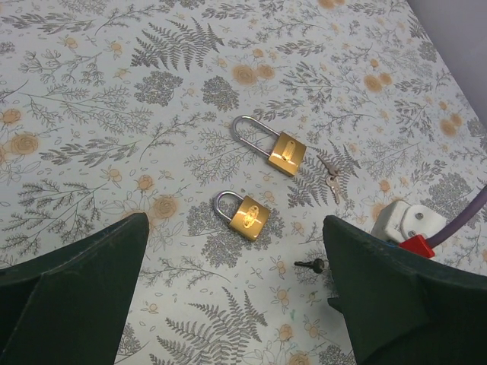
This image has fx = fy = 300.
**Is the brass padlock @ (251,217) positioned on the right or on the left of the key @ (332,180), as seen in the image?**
Left.

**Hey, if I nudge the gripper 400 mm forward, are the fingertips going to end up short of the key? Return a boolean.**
False

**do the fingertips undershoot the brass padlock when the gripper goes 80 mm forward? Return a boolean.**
True

